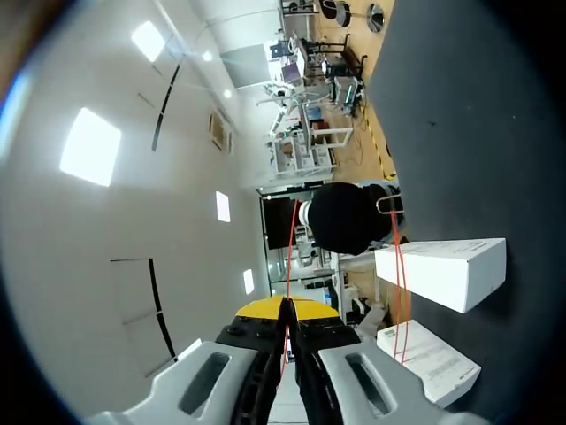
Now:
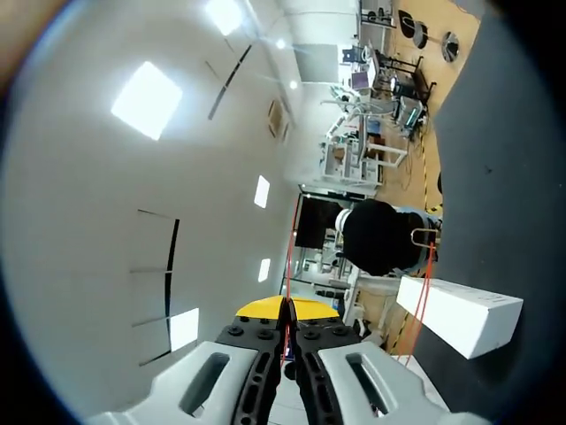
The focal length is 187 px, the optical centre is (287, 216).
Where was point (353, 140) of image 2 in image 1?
[297, 131]
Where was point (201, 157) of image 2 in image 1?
[154, 190]
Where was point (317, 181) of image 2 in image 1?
[273, 180]
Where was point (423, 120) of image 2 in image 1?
[361, 94]
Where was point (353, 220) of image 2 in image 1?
[317, 209]
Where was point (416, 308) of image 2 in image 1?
[396, 278]
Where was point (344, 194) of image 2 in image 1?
[302, 185]
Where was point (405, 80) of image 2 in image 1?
[335, 60]
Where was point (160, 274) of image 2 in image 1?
[152, 317]
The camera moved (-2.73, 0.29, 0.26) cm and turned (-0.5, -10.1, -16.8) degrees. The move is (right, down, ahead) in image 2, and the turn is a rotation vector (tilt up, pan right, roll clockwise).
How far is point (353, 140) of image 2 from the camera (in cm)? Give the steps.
In image 1: (297, 131)
Lens distortion: too large to triangulate
Estimated depth ≈ 437.2 cm
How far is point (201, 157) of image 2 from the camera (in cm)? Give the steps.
In image 1: (154, 190)
Lens distortion: too large to triangulate
Estimated depth ≈ 199.2 cm
